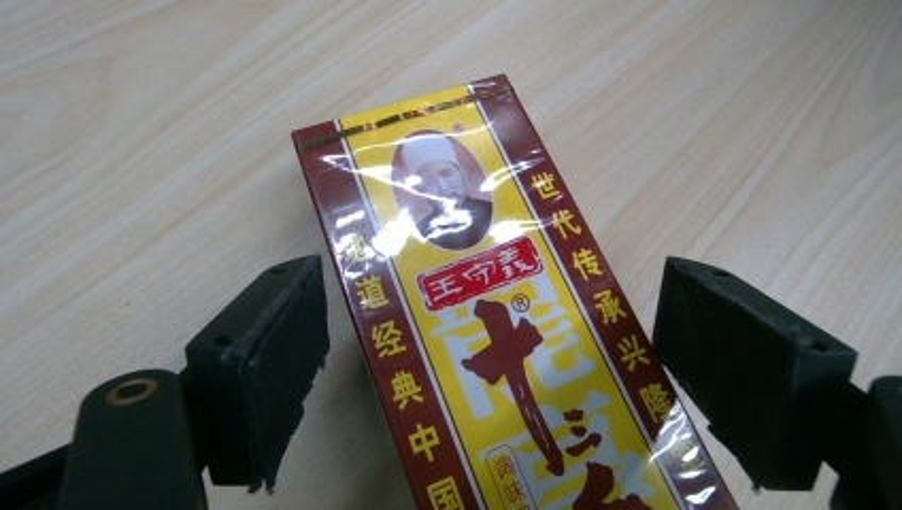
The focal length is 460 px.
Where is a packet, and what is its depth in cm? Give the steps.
Position in the image: (537, 417)
Edge pixels: (371, 369), (615, 284)
Apparent size = √((615 - 371)² + (369 - 284)²) = 258 px
Real size ≈ 5.7 cm
Depth = focal length · real size / apparent size = 460 · 5.7 / 258 = 10.2 cm
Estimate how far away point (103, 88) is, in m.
0.142
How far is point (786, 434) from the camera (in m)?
0.064
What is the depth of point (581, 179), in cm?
14.4
